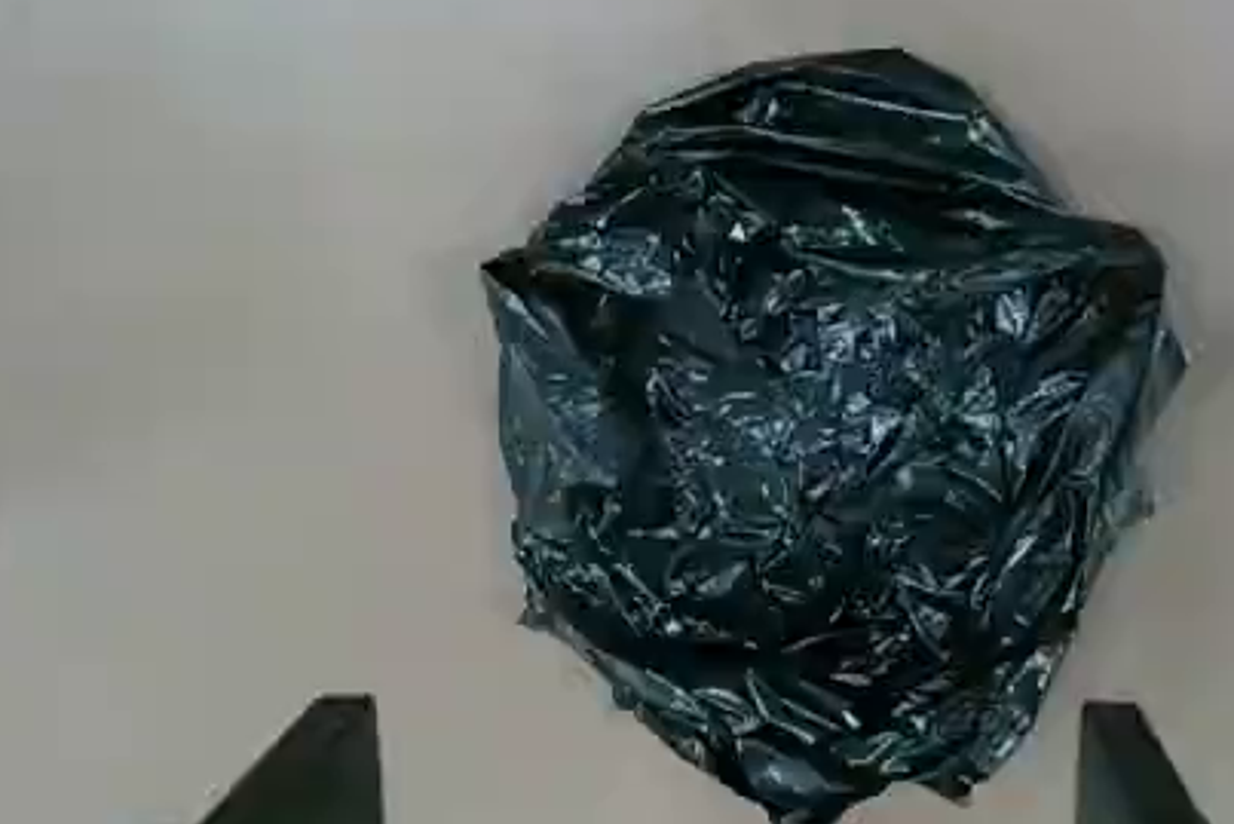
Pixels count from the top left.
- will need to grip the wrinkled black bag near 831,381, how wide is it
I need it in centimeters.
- about 32 centimeters
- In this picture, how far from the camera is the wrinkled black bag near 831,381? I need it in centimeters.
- about 61 centimeters
